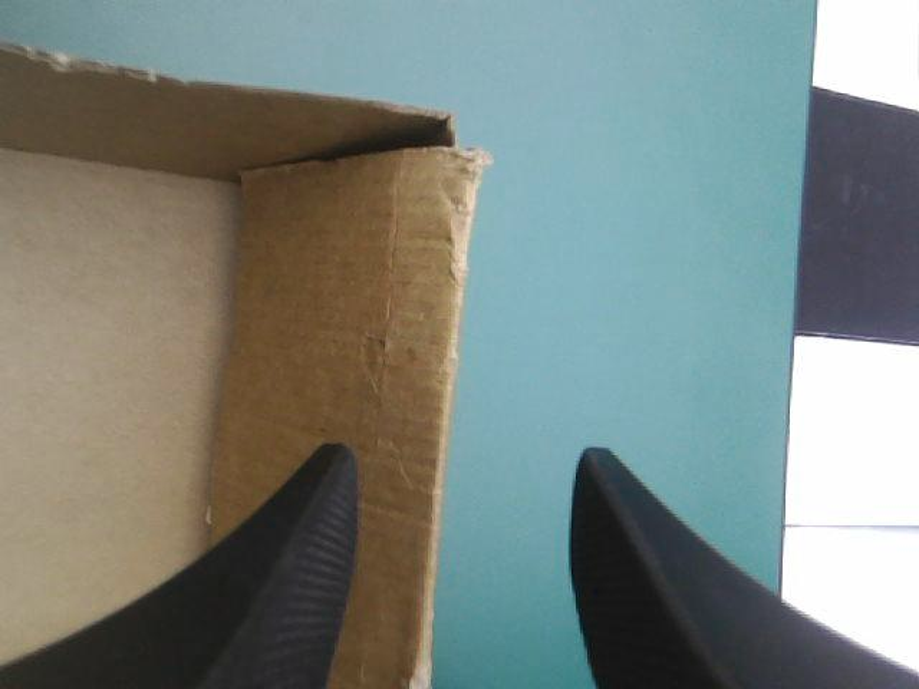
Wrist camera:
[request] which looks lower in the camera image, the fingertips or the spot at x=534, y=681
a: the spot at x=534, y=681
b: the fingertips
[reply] a: the spot at x=534, y=681
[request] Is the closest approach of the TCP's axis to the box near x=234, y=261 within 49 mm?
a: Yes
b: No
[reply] b: No
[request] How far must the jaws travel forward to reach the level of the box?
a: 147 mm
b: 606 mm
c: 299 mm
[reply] a: 147 mm
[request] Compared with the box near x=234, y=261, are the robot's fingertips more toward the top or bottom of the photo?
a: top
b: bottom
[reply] b: bottom
